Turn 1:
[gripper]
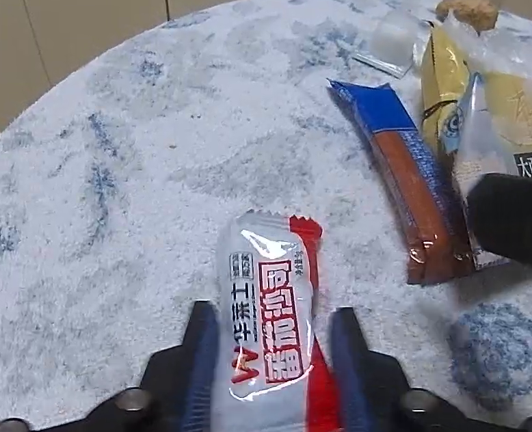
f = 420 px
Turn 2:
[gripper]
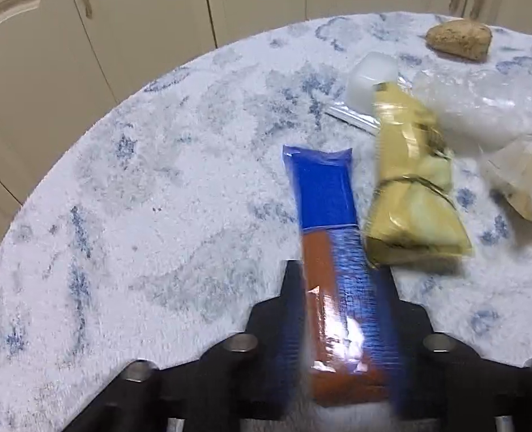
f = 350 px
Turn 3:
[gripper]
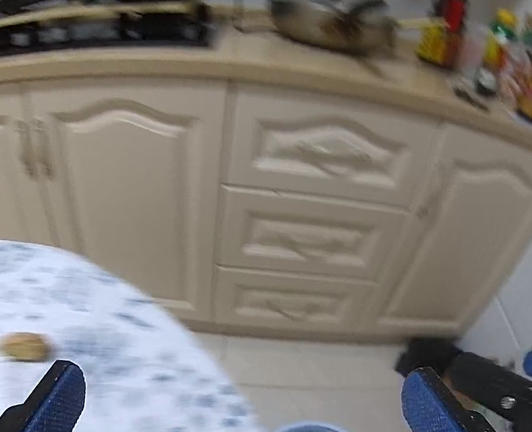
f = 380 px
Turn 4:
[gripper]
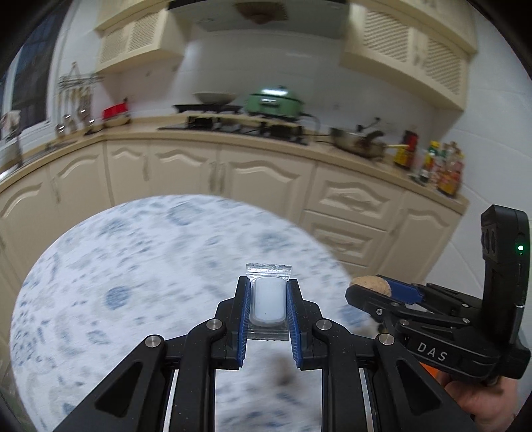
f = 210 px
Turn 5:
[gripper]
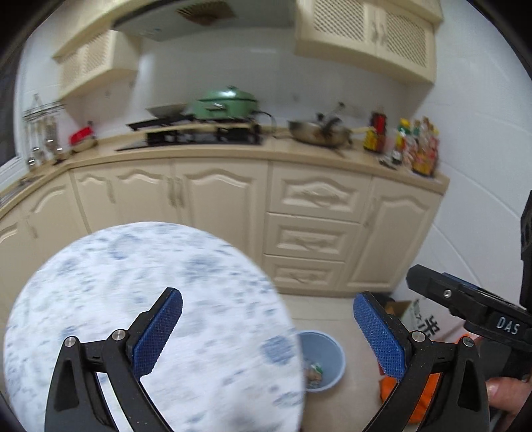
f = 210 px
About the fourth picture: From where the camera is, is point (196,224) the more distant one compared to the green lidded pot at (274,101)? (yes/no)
No.
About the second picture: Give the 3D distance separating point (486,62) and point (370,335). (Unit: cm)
20.4 cm.
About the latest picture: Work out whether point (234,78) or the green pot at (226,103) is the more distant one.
Point (234,78).
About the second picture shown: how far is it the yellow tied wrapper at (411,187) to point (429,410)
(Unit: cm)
8.5 cm.
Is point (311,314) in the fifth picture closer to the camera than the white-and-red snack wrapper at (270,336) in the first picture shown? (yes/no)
No.
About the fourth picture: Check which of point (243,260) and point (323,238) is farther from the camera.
Point (323,238).
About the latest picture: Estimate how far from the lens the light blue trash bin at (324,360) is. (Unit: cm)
75.2 cm.
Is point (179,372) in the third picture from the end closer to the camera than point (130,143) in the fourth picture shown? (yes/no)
Yes.
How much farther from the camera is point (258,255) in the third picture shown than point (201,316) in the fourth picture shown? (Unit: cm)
67.5 cm.
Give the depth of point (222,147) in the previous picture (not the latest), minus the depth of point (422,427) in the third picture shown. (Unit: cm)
75.7 cm.
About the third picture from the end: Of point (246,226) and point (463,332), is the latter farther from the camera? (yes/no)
Yes.
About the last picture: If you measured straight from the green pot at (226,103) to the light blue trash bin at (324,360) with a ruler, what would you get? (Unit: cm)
116.3 cm.
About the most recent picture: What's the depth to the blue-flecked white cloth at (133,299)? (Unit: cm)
26.2 cm.
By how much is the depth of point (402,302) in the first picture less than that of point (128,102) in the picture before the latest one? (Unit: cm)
110.2 cm.
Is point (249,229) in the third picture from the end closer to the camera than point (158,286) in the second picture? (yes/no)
No.
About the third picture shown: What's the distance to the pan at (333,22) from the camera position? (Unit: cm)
74.4 cm.
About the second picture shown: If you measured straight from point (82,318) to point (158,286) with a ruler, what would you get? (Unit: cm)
4.2 cm.
